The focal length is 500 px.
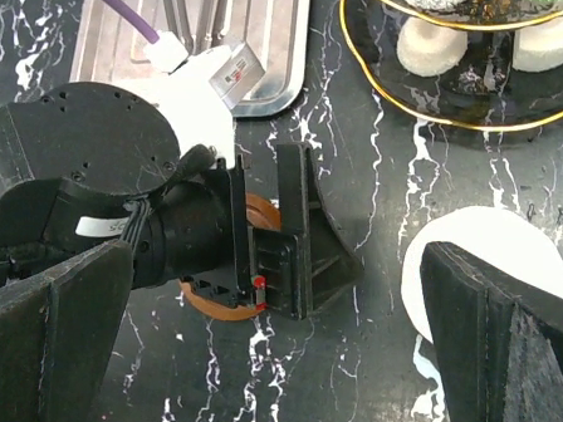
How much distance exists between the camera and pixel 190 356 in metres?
0.43

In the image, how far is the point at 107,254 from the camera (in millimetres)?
131

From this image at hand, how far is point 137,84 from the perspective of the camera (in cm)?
50.4

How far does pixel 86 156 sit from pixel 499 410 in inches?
6.11

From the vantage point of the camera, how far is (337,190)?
0.42 meters

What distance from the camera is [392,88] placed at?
41.4 centimetres

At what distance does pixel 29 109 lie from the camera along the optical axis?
0.593ft

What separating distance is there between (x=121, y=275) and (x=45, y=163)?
59mm

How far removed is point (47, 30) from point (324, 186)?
0.38m

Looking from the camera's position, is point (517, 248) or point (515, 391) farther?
point (517, 248)

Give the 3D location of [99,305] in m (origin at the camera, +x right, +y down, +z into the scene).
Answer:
(-0.045, 0.024, 0.126)

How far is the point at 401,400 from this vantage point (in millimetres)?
371

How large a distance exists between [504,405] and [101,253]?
0.10 meters

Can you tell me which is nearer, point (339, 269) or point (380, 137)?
point (339, 269)

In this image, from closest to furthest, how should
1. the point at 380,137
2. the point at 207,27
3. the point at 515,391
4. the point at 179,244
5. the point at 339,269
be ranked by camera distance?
the point at 515,391 → the point at 179,244 → the point at 339,269 → the point at 380,137 → the point at 207,27

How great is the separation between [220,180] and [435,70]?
8.57 inches

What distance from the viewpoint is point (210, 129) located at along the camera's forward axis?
279mm

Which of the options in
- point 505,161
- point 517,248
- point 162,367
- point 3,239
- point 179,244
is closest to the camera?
point 3,239

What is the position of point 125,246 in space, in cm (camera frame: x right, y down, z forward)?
(-4.5, 1.0, 14.5)

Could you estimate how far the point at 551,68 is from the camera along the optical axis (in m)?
0.37

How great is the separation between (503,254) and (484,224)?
1.8 cm

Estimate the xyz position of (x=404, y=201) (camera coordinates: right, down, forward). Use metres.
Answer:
(0.099, -0.008, 0.396)
